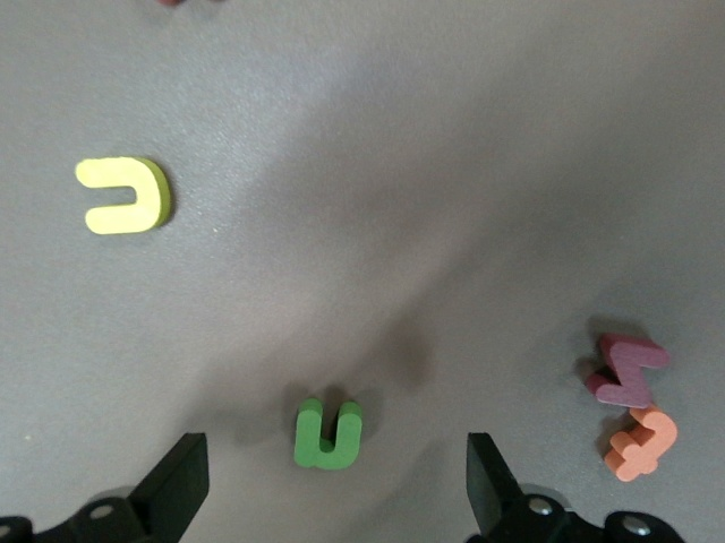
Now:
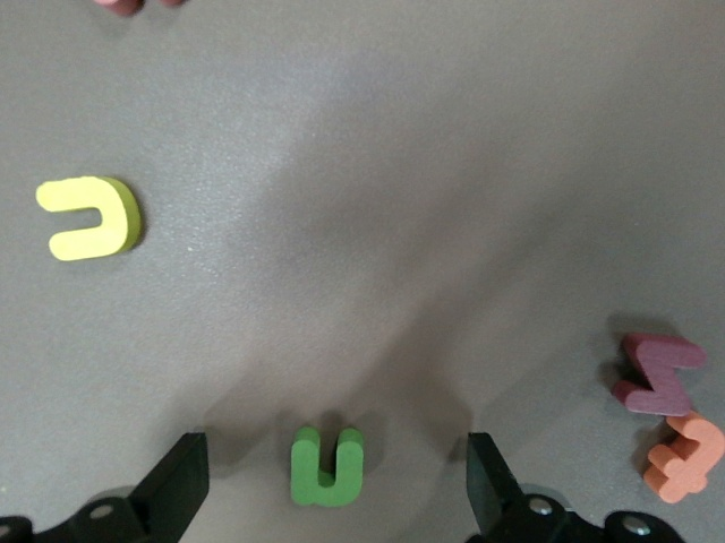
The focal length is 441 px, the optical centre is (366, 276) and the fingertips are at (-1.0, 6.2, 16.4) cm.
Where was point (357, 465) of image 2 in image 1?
[355, 435]
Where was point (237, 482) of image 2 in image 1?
[245, 444]
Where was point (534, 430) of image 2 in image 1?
[513, 413]
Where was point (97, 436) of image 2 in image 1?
[117, 396]
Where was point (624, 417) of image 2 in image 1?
[593, 406]
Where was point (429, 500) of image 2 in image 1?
[416, 469]
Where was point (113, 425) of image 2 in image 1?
[133, 386]
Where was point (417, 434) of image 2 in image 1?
[409, 411]
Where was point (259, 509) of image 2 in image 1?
[264, 469]
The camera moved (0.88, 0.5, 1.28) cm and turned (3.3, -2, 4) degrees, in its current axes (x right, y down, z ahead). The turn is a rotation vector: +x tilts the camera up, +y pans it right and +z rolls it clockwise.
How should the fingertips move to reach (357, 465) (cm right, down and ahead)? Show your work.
Same point in image 1: (355, 435)
Lens distortion: small
With the camera's turn undone = (355, 435) rotated by (-3.3, 2, -4) degrees = (383, 464)
Parallax in x = 383 - 357 = 26 px
Pixels from centre = 383 - 366 = 17 px
Depth = (focal length * move right - pixels from centre * move ahead) / parallax = (441 * 0.88 - 17 * 1.28) / 26 = (388.08 - 21.76) / 26 = 366.32 / 26 = 14.1 cm
Right of the camera = (x - centre x) * depth / focal length = (357 - 366) * 14.1 / 441 = -0.3 cm
Down from the camera = (y - centre y) * depth / focal length = (465 - 276) * 14.1 / 441 = 6.0 cm
From the fingertips = (right, down, depth) - fingertips = (-0.3, 6.0, 14.1) - (-1.0, 6.2, 16.4) = (0.7, -0.2, -2.3) cm
Is that point where the fingertips would close? yes
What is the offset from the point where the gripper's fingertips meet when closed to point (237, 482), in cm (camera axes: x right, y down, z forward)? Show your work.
Same point in image 1: (245, 444)
Lens distortion: small
With the camera's turn undone = (245, 444) rotated by (-3.3, 2, -4) degrees = (272, 480)
Parallax in x = 272 - 237 = 35 px
Pixels from centre = 272 - 366 = -94 px
Depth = (focal length * move right - pixels from centre * move ahead) / parallax = (441 * 0.88 - (-94) * 1.28) / 35 = (388.08 - (-120.32)) / 35 = 508.4 / 35 = 14.5 cm
Right of the camera = (x - centre x) * depth / focal length = (237 - 366) * 14.5 / 441 = -4.2 cm
Down from the camera = (y - centre y) * depth / focal length = (482 - 276) * 14.5 / 441 = 6.8 cm
From the fingertips = (right, down, depth) - fingertips = (-4.2, 6.8, 14.5) - (-1.0, 6.2, 16.4) = (-3.2, 0.6, -1.9) cm
Is that point where the fingertips would close? maybe
